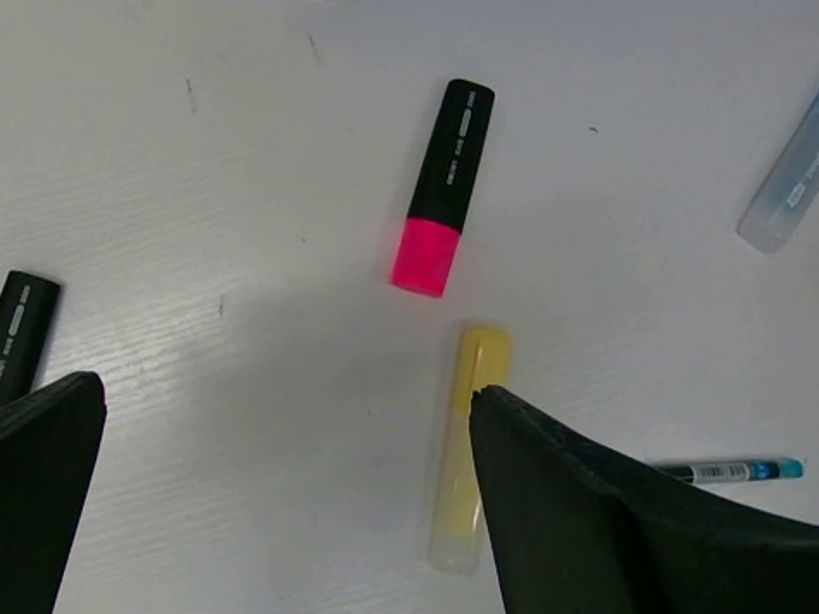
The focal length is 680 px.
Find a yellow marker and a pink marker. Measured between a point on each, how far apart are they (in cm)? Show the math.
Yellow marker: at (485, 347), depth ≈ 32.1 cm
Pink marker: at (450, 169), depth ≈ 32.0 cm
Gap across the image ≈ 8.5 cm
Depth gap = 32.1 − 32.0 = 0.1 cm
Total distance = √(gap across the image² + depth gap²) = √(8.5² + 0.1²) = 8.5 cm
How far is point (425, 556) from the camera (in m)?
0.327
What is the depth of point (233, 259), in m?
0.324
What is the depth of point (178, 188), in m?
0.323
